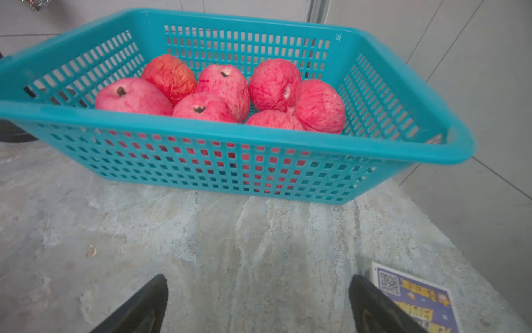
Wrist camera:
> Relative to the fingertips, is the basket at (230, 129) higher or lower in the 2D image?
higher
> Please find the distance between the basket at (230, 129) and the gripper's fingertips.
approx. 7.9cm
